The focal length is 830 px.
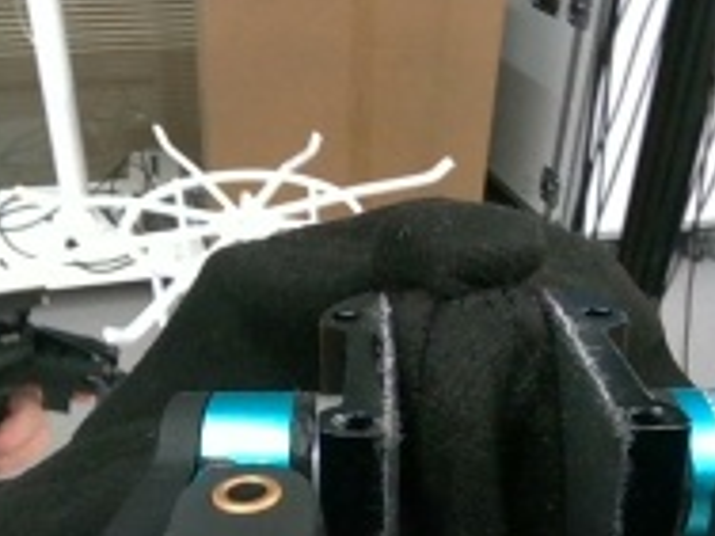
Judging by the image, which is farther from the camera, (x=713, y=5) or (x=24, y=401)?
(x=713, y=5)

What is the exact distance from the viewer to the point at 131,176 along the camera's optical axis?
253.7 centimetres

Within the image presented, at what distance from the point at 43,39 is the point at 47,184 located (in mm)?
701

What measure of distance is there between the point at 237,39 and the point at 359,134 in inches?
15.00

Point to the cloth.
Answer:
[488,446]

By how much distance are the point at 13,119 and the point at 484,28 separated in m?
1.472

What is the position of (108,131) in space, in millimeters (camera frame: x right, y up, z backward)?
(-753, 412, -2563)

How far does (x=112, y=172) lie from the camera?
261.2cm

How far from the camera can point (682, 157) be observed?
1514mm

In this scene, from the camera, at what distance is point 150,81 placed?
252.9 cm

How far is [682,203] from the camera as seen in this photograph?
157.1 centimetres

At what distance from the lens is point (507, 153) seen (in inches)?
103.85

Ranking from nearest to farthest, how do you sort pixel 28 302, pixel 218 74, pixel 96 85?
pixel 28 302
pixel 218 74
pixel 96 85

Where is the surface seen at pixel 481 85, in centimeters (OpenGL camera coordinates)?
(31.7, 46.4, -214.4)

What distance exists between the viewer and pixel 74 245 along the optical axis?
2.333 meters

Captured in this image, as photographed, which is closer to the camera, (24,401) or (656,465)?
(656,465)

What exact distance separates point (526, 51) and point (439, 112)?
498 millimetres

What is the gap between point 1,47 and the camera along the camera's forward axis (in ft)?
8.163
